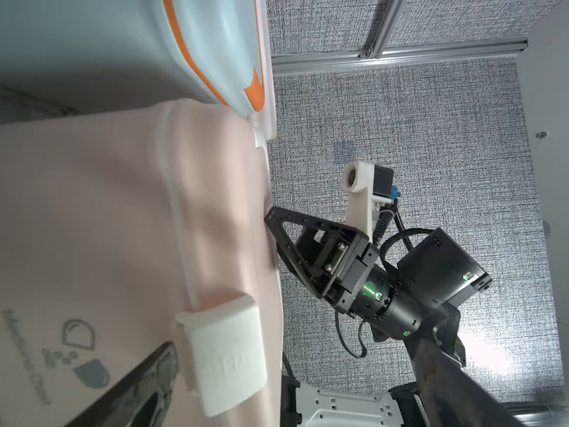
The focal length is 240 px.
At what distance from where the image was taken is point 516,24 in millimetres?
672

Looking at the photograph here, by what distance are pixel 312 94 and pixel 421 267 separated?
2.149ft

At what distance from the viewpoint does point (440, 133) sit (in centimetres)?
72.6

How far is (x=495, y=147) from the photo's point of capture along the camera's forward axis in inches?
28.11

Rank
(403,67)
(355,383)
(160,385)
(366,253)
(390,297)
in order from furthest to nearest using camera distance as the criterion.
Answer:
(403,67), (355,383), (390,297), (366,253), (160,385)

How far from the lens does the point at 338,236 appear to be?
0.199 m

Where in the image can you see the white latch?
(225, 355)

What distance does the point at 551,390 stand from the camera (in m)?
0.641

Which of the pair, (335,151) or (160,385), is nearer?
(160,385)

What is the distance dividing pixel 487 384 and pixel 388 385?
27.9cm

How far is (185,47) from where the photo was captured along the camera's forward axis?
119 mm

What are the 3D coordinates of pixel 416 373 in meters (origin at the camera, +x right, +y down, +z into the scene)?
(0.051, 0.058, 0.090)

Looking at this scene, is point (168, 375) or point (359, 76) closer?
point (168, 375)

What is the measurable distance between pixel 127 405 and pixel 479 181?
915 mm

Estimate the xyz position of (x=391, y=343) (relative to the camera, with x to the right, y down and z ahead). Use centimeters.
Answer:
(31.3, 35.6, 68.0)

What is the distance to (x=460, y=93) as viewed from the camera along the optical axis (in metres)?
0.734

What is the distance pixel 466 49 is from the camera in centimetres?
72.9

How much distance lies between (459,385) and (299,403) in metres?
0.372
